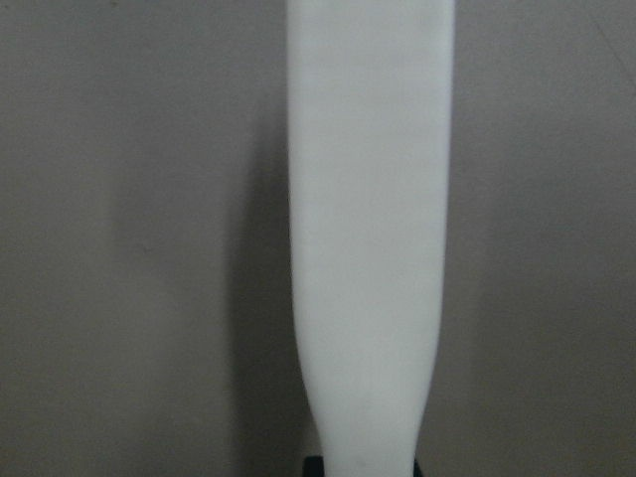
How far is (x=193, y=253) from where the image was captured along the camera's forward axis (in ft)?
0.792

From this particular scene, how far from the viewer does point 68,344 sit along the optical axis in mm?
247

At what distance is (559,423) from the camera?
242 millimetres

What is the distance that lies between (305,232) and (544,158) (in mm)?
178

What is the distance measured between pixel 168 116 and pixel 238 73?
0.043 metres

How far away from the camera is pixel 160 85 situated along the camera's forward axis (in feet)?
0.776

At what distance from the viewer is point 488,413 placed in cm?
24.3

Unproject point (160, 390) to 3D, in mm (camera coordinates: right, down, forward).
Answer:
(-85, 82, 247)

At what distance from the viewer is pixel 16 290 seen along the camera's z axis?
24.6 cm

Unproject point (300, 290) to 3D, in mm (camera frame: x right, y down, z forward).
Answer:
(-4, 13, 109)

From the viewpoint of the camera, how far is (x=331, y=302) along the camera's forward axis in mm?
107

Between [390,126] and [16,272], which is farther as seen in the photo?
[16,272]

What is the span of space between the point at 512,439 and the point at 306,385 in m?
0.178

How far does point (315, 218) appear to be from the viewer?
10.5 centimetres

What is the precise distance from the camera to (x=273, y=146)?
237mm

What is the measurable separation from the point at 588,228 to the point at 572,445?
11.5cm

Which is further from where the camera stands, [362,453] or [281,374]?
[281,374]

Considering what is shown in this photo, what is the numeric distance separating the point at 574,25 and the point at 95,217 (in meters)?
0.264

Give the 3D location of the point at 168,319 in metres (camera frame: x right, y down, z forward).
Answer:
(-0.080, 0.044, 0.244)
